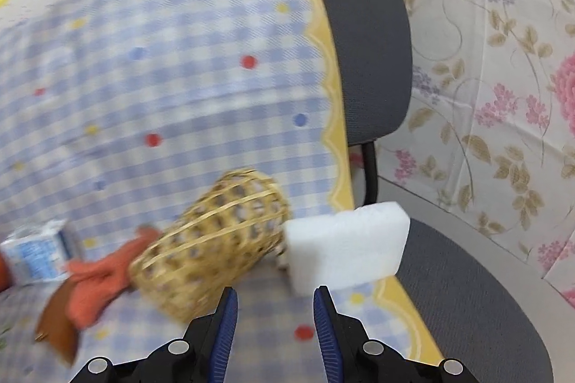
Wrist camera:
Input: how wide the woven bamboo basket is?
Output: 0.069 m
